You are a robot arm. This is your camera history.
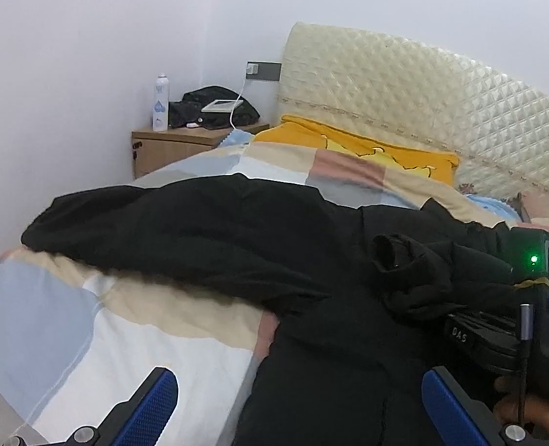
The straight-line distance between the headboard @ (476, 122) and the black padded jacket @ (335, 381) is 1053 millimetres.
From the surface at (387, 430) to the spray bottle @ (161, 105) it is 1155 millimetres.
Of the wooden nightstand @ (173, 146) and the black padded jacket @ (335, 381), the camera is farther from the wooden nightstand.
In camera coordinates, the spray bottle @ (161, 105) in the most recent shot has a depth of 1014 millimetres.
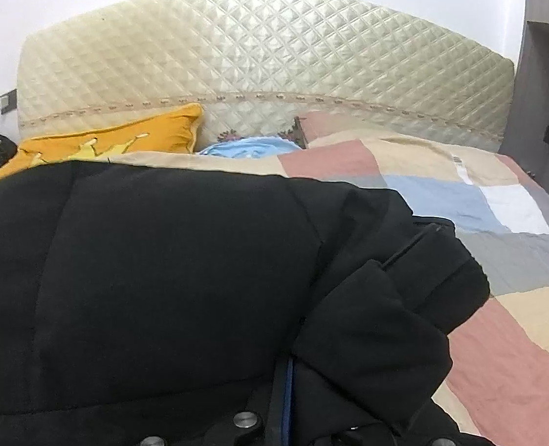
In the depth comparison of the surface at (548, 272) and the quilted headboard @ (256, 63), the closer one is the surface at (548, 272).
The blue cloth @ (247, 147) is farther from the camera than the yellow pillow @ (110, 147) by 148 millimetres.
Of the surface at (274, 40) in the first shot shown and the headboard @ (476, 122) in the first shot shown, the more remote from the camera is the surface at (274, 40) in the first shot shown.
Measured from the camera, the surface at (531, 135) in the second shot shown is 899 millimetres away.
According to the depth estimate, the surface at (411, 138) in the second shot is 654 millimetres from the camera.
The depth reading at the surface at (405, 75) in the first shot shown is 908 millimetres.
